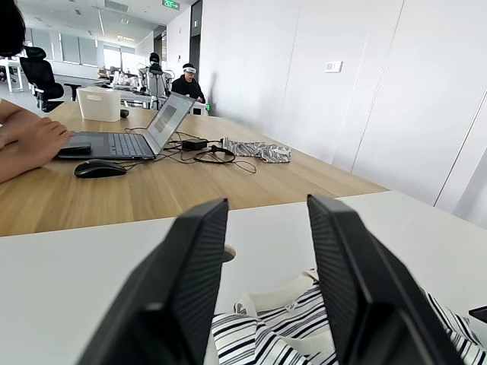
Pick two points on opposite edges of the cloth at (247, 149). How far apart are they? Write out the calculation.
Actual span ≈ 32.7 cm
Edge pixels: (222, 145), (291, 157)
Span in the image = √((291 − 222)² + (157 − 145)²) = 70 px
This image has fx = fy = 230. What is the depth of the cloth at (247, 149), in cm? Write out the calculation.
Depth = focal length × actual span / span in the image = 230 × 32.7 / 70 = 107.4 cm
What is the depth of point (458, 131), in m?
1.065
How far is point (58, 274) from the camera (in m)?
0.299
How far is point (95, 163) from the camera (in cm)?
55.2
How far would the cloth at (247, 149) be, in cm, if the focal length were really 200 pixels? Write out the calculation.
Depth = focal length × actual span / span in the image = 200 × 32.7 / 70 = 93.4 cm
